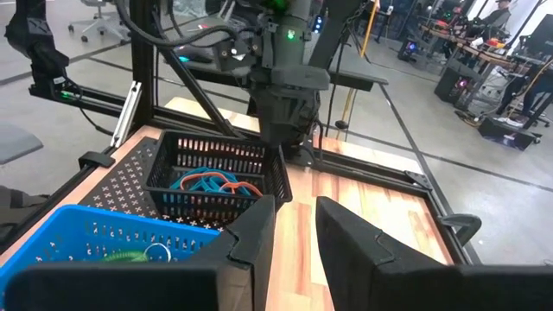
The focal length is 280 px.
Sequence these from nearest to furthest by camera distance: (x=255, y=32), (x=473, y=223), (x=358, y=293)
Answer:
(x=358, y=293), (x=255, y=32), (x=473, y=223)

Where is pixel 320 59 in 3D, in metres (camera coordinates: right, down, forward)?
(0.097, -0.208, 0.592)

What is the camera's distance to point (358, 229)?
75 mm

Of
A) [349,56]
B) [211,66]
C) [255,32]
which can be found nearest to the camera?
[255,32]

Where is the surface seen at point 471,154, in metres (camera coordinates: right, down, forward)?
(2.493, -0.040, 3.524)

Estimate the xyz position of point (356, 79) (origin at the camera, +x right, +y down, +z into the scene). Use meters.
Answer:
(0.309, -0.294, 1.062)

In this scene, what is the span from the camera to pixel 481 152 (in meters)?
3.635

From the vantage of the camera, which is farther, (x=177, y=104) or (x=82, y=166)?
(x=177, y=104)

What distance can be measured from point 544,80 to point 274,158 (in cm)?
535.9

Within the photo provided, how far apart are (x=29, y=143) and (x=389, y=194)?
879 mm

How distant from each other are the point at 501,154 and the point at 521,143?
21.83 inches

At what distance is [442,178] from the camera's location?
2.867 m

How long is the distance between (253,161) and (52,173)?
67.42 inches

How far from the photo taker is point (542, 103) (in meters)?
4.175

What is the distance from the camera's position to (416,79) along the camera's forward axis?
18.681 feet

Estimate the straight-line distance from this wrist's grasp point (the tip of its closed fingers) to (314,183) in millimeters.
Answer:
557

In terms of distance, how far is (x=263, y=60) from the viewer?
0.347 meters

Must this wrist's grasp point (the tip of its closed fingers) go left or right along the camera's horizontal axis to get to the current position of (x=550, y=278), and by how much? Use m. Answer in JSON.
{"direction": "right", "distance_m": 0.024}

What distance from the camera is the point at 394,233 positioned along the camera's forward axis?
58.5 cm

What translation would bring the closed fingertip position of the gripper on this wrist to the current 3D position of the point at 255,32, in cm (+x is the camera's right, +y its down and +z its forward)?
(-3.5, -17.7, 24.5)

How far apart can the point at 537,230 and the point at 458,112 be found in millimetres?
2756

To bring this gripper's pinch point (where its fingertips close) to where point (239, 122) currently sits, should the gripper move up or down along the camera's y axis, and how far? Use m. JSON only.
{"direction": "up", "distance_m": 0.119}

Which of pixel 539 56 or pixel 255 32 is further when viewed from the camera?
pixel 539 56

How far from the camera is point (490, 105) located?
461.2 centimetres

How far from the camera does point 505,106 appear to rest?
437.8 centimetres

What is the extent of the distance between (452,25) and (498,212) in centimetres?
390.4
